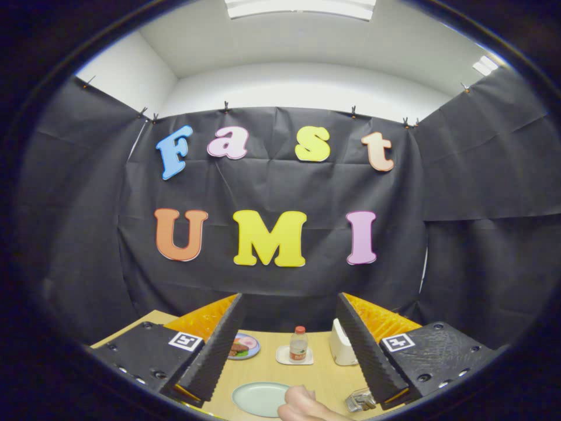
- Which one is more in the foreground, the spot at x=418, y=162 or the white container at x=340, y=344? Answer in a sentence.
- Between the spot at x=418, y=162 and the white container at x=340, y=344, the one more in the foreground is the white container at x=340, y=344.
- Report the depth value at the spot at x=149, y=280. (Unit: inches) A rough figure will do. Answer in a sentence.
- The depth of the spot at x=149, y=280 is 32 in.
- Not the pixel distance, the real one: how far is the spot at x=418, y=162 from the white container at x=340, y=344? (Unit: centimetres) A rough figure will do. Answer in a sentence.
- The spot at x=418, y=162 and the white container at x=340, y=344 are 115 cm apart.
